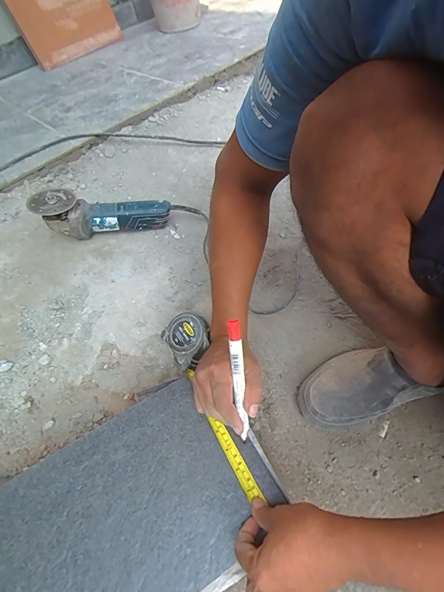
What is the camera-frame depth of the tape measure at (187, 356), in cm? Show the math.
Edges: (170, 322), (265, 501)
Actual size across the line of sight ≈ 28.3 cm
Apparent size = √((265 - 170)² + (501 - 322)²) = 203 px
Focal length ≈ 310 px
Depth = focal length · actual size / apparent size = 310 · 28.3 / 203 = 43.2 cm
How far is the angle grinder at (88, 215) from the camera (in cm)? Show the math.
Edges: (26, 206), (167, 223)
Actual size across the line of sight ≈ 32.1 cm
Apparent size = √((167 - 26)² + (223 - 206)²) = 142 px
Depth = focal length · actual size / apparent size = 310 · 32.1 / 142 = 70.1 cm
